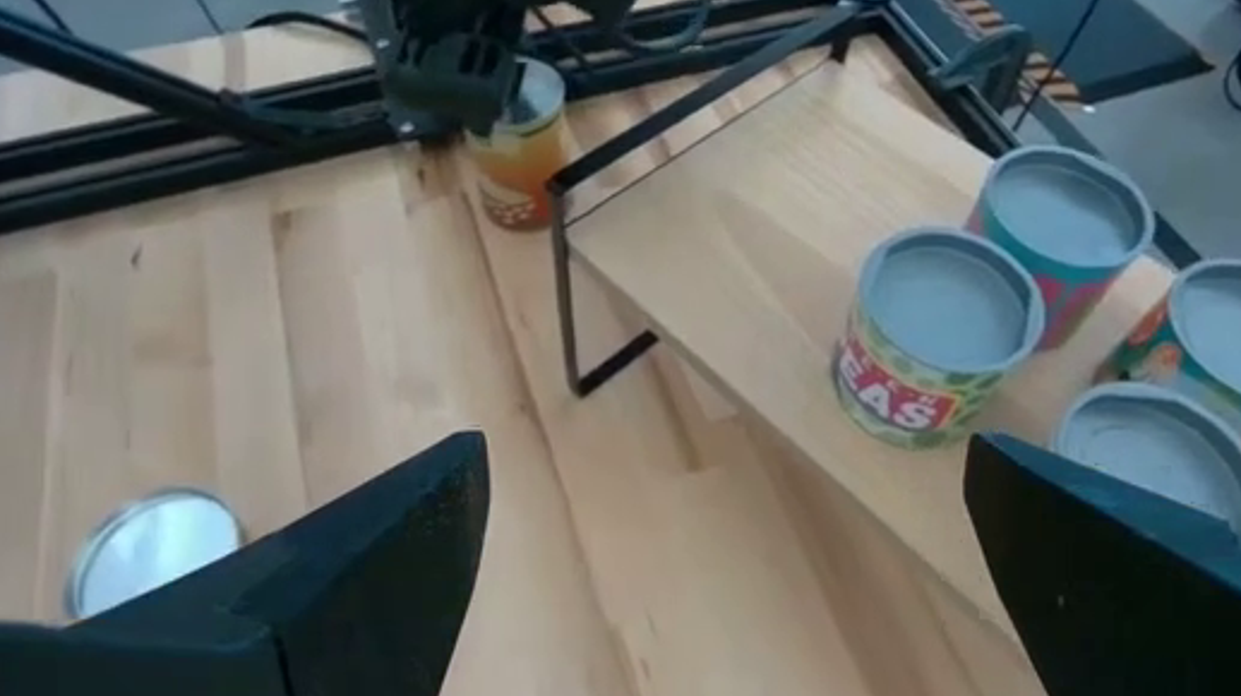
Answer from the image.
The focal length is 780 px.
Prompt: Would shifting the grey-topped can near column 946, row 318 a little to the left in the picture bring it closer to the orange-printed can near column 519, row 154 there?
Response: yes

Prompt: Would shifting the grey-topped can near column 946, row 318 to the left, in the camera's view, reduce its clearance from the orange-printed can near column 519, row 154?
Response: yes

